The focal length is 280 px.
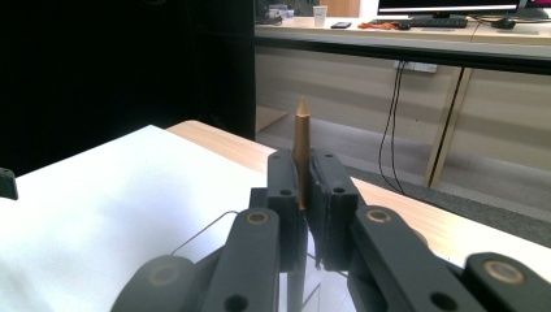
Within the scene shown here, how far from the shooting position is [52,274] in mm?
298

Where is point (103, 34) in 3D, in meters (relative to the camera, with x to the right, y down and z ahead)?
(-0.684, -0.482, 1.116)

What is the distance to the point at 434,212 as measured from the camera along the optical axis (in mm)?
384

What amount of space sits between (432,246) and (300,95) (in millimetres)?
1395

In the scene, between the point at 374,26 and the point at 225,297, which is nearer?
the point at 225,297

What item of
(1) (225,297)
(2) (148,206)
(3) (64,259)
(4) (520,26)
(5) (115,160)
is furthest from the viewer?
(4) (520,26)

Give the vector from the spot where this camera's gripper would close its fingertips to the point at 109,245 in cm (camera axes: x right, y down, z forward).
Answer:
(-20.4, 9.9, 21.9)

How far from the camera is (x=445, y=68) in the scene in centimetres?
116.3

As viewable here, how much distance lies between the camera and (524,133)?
3.653ft

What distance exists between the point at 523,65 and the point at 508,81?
0.43m

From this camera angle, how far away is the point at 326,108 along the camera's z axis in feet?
5.21

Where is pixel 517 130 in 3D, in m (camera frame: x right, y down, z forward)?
(0.973, -0.099, 1.122)

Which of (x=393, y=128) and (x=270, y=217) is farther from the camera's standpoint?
(x=393, y=128)

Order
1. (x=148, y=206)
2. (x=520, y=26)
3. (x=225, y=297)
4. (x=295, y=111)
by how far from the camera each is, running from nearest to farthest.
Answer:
(x=225, y=297) < (x=148, y=206) < (x=520, y=26) < (x=295, y=111)

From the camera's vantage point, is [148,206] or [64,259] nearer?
[64,259]

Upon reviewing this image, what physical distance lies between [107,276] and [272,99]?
5.211ft

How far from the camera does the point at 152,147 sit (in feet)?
1.75

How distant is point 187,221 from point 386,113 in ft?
4.12

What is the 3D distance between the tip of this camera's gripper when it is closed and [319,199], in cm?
2.9

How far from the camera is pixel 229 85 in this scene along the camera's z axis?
4.770 ft

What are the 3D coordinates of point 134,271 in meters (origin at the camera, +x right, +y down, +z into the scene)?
(-0.149, 0.123, 0.298)

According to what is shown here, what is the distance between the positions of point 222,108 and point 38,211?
1208mm

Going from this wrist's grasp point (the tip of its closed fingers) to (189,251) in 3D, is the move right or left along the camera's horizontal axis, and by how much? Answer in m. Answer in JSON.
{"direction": "left", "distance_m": 0.106}

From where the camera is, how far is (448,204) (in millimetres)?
1330

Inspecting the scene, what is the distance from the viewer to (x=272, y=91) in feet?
5.81

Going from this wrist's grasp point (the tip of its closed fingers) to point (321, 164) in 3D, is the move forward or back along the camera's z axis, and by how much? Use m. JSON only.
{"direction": "back", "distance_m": 0.017}

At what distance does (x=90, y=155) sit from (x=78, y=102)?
0.75 metres
